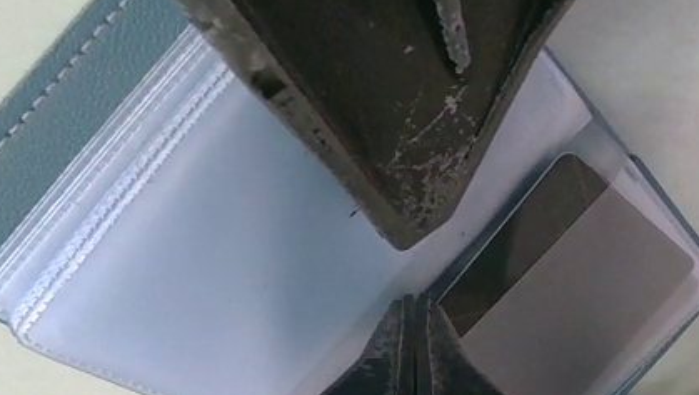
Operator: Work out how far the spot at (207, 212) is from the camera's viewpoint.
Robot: Somewhere near 5.2 inches.
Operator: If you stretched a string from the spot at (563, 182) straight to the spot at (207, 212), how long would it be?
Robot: My estimate is 2.9 inches.
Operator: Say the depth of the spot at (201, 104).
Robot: Its depth is about 5.0 inches.
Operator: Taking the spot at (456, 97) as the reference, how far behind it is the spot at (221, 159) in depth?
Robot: Roughly 1.1 inches.
